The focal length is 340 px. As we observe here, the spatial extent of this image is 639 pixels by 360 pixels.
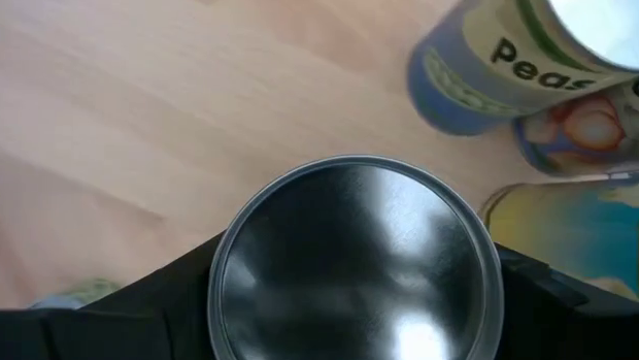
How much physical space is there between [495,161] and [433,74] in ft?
0.23

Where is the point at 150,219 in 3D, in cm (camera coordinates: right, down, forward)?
(-15.7, 3.6, 30.8)

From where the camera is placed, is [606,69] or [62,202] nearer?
[606,69]

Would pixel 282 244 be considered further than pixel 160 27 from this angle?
No

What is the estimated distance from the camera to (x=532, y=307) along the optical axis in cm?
6.8

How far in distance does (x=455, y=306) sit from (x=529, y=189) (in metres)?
0.14

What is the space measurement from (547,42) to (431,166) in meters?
0.10

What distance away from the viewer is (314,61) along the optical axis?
192mm

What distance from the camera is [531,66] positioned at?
0.12 metres

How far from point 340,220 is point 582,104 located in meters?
0.15

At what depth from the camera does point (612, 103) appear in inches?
5.80

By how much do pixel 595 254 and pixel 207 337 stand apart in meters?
0.14

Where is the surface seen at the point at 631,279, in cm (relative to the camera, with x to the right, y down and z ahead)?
(10.9, 3.4, 11.7)

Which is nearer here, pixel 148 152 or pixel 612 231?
pixel 612 231

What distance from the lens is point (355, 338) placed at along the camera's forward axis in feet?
0.25

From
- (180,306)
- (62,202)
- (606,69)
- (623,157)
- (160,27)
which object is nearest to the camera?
(180,306)

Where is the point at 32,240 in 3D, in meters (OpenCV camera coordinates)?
(-0.256, 0.054, 0.293)

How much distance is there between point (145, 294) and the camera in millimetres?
62

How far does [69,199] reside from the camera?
30.0 cm

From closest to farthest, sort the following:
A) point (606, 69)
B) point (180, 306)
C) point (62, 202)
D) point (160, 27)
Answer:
point (180, 306)
point (606, 69)
point (160, 27)
point (62, 202)

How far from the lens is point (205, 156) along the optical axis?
0.18 metres

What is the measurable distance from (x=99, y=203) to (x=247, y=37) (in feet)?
0.73

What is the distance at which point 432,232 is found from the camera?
0.257 ft
